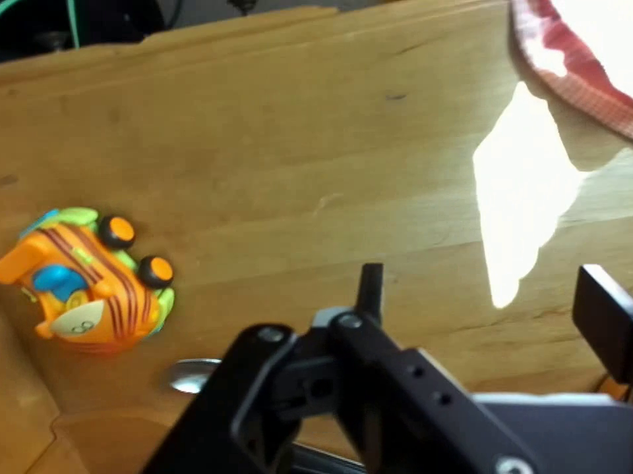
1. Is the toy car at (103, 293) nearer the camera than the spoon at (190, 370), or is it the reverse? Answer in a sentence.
Measured from the camera, the closer of the toy car at (103, 293) and the spoon at (190, 370) is the toy car.
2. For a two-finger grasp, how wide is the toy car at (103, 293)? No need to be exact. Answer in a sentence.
The breadth of the toy car at (103, 293) is about 12 centimeters.
